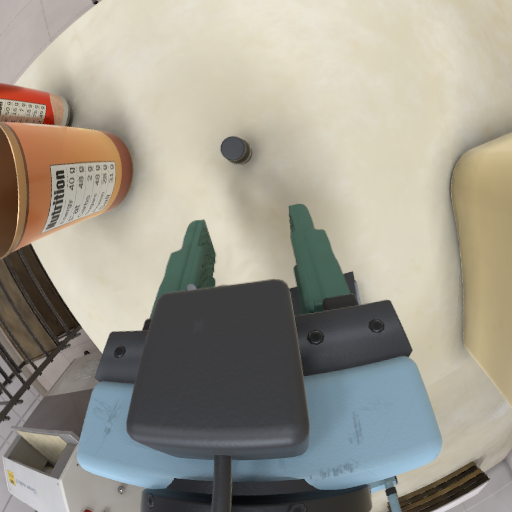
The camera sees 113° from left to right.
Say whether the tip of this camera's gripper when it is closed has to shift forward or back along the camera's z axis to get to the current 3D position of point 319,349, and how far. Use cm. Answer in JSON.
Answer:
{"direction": "back", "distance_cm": 9.4}

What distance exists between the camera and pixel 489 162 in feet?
0.560

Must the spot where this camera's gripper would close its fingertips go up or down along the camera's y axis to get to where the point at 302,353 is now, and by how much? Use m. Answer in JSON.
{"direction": "down", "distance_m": 0.041}

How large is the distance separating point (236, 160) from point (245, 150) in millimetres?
11

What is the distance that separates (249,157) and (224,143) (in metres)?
0.043

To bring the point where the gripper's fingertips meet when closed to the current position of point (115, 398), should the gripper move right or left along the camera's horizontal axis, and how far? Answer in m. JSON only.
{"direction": "left", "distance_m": 0.036}

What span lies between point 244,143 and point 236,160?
0.046 feet

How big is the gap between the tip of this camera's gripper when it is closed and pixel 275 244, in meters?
0.114

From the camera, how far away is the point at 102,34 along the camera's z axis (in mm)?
186

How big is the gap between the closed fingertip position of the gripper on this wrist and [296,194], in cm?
11.3

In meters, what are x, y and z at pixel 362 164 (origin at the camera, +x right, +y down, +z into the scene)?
(0.108, -0.093, 0.237)

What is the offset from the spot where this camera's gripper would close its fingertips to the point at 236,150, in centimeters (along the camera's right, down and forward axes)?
(-1.0, -5.9, 1.4)

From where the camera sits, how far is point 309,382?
5.7 cm

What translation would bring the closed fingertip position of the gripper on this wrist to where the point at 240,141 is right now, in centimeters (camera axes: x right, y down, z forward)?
(-0.7, -6.5, 1.2)

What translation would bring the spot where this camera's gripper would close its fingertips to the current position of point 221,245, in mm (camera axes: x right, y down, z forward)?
(-33, 4, 113)

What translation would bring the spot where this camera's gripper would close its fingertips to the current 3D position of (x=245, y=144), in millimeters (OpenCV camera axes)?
(-4, -69, 27)

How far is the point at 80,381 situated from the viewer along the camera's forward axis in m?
1.041

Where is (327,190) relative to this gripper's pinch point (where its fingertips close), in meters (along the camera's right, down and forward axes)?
(0.075, -0.051, 0.091)

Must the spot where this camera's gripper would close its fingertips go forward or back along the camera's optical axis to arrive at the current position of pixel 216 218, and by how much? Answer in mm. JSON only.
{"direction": "forward", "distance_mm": 103}

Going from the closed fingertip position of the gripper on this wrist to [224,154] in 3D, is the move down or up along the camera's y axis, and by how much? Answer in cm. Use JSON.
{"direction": "up", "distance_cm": 5.6}
